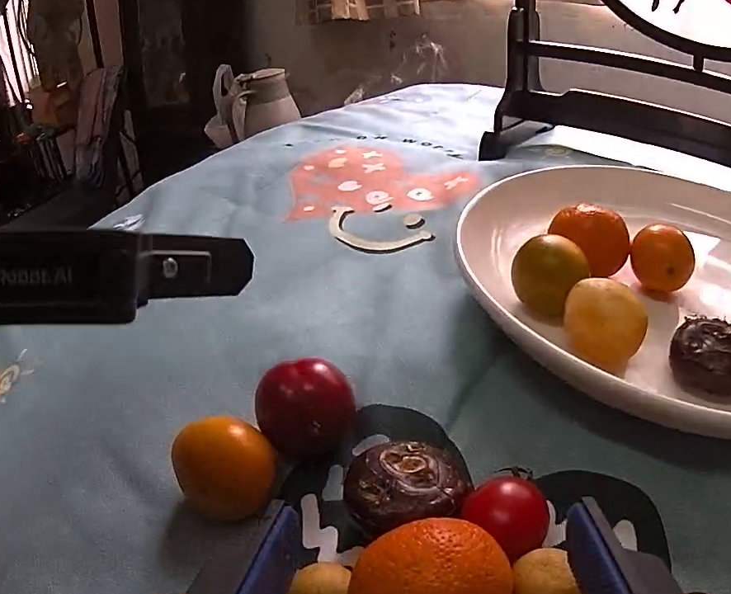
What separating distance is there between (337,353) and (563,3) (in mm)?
1042

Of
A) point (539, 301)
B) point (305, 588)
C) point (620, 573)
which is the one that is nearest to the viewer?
point (620, 573)

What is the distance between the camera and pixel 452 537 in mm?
115

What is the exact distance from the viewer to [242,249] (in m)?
0.16

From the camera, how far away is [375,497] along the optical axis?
0.15 m

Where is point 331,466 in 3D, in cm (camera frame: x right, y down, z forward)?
(-1.4, 6.6, 19.2)

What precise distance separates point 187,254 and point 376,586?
10.1 cm

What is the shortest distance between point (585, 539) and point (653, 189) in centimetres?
31.6

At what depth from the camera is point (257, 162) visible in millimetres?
455

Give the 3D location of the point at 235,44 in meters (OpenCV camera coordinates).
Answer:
(-0.432, -0.813, 1.449)

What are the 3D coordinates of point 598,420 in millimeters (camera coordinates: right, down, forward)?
(94, 48, 186)

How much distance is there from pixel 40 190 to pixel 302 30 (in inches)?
99.42

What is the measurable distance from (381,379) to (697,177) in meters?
0.38

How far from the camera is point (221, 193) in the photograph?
411mm

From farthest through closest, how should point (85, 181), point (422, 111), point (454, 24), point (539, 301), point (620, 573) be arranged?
point (85, 181) → point (454, 24) → point (422, 111) → point (539, 301) → point (620, 573)

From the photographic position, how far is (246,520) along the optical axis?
17.2 cm

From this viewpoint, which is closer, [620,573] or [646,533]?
[620,573]

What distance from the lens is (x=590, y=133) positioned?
0.50 meters

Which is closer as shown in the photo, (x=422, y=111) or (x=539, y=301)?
(x=539, y=301)

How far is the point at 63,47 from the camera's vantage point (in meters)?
1.85

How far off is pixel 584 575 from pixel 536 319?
15.1 centimetres

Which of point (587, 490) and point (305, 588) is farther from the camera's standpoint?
point (587, 490)

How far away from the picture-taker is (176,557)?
16.1cm
